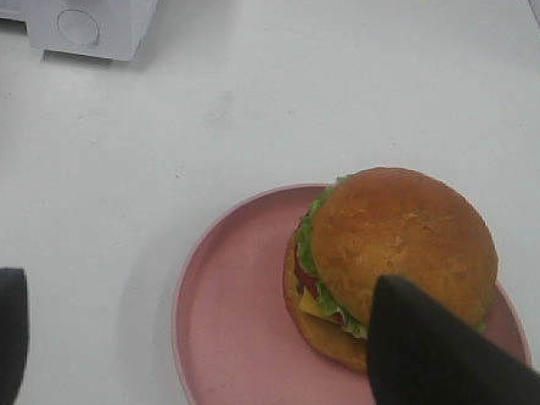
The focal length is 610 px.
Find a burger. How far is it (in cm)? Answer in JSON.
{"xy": [388, 265], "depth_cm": 28.9}
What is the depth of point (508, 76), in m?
0.56
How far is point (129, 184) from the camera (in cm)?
45.2
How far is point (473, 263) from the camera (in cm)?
28.6
